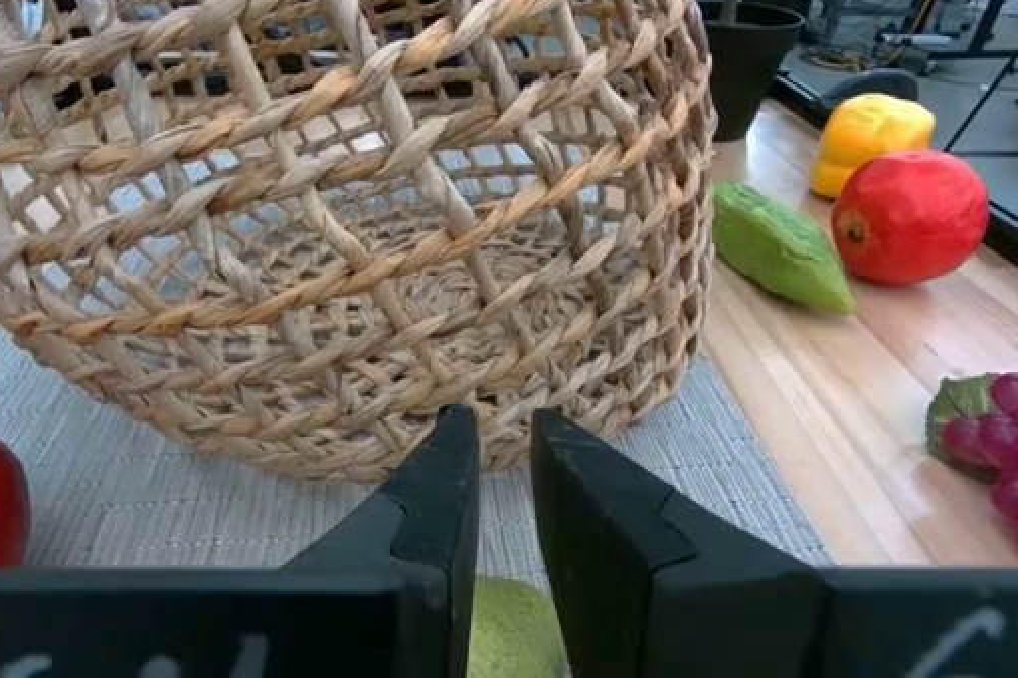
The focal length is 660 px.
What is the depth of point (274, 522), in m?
0.24
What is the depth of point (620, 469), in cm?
8.1
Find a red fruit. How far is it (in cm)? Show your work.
Location: (912, 206)
Edge pixels: (910, 151), (910, 282)
Apparent span = 282 - 151 = 131 px
True span ≈ 7.4 cm
Depth = focal length * true span / apparent span = 660 * 7.4 / 131 = 37.3 cm
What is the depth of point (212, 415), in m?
0.16
